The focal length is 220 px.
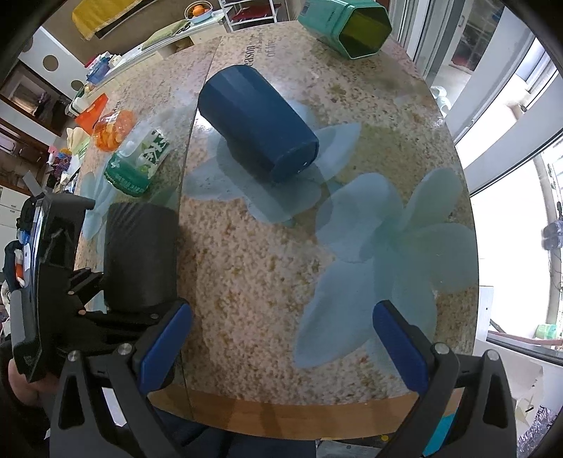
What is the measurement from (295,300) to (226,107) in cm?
18.0

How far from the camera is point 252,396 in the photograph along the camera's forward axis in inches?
7.00

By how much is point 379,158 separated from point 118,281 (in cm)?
27.1

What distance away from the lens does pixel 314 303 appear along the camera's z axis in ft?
0.601

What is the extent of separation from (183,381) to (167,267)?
13.9 centimetres

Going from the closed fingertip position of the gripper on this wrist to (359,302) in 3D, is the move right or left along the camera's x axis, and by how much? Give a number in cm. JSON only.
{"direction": "right", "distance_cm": 6.6}

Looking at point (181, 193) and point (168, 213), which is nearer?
point (168, 213)

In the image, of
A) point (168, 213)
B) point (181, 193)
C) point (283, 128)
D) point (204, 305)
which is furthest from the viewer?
point (181, 193)

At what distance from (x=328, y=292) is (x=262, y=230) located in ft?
0.270

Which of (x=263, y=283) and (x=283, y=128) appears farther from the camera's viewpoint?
(x=263, y=283)

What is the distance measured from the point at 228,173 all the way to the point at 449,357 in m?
0.232

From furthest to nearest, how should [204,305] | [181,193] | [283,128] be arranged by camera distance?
[181,193]
[204,305]
[283,128]

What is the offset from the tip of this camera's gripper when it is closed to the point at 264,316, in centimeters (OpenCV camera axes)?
(-1.9, 3.3, 5.9)

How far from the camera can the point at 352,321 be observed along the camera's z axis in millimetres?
176

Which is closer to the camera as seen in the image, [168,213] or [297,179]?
[168,213]

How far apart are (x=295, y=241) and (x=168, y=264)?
11.8 cm

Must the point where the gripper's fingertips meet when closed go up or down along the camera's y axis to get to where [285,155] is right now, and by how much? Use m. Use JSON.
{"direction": "up", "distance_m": 0.099}

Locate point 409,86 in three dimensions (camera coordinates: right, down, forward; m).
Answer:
(0.170, -0.208, 0.198)

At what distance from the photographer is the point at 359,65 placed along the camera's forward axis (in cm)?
21.3

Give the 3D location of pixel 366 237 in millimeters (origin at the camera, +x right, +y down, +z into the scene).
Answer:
(74, -3, 184)

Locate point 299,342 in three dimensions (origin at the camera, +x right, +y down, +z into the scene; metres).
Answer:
(0.014, 0.092, 0.180)

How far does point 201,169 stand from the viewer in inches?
8.73

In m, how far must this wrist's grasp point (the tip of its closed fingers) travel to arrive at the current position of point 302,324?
0.067

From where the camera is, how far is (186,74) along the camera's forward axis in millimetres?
264

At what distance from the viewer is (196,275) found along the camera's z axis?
205 millimetres

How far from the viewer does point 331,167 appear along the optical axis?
0.198 m

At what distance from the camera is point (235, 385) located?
0.182 m
